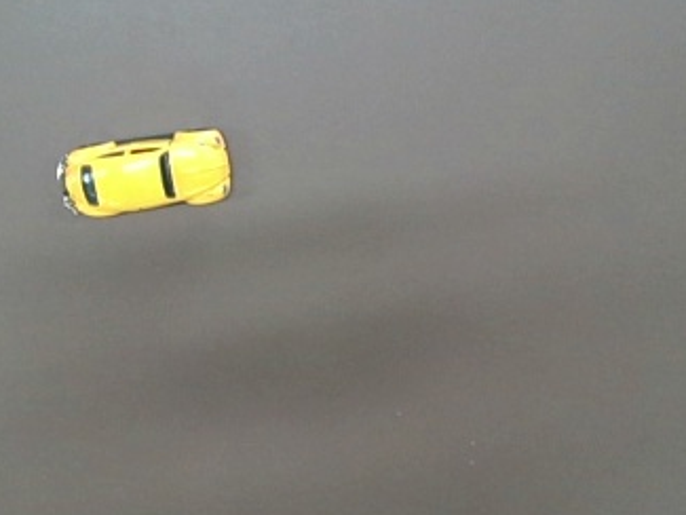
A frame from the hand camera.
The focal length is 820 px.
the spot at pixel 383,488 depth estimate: 24.0 in
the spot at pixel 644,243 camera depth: 22.9 in
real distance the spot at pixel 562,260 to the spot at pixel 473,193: 3.2 in
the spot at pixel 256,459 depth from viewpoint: 23.4 in
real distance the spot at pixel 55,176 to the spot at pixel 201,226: 4.0 in
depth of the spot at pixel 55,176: 20.9 in
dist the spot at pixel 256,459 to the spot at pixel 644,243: 12.4 in
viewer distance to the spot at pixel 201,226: 21.6 in
